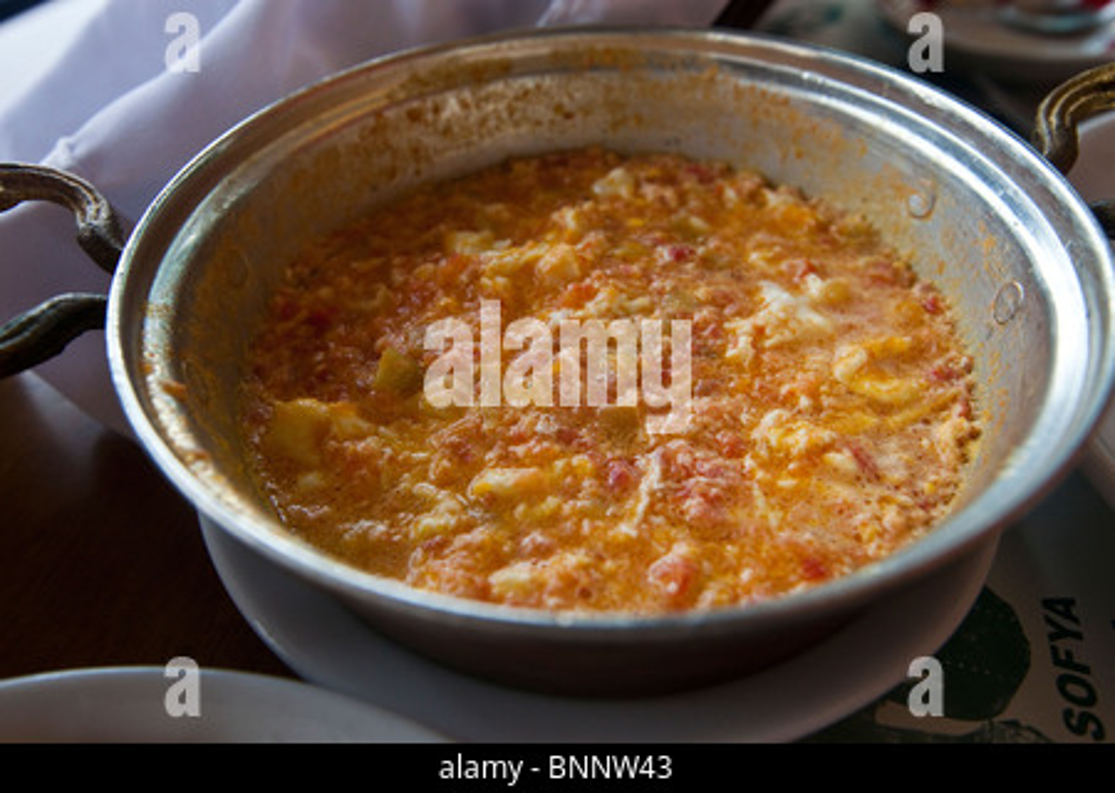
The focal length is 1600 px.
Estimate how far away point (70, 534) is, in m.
0.408
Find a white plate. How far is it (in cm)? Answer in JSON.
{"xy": [595, 722], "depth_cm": 33.5}
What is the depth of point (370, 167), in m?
0.466
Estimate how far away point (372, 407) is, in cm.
40.6
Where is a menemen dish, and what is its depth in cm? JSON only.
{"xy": [610, 387], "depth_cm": 40.4}
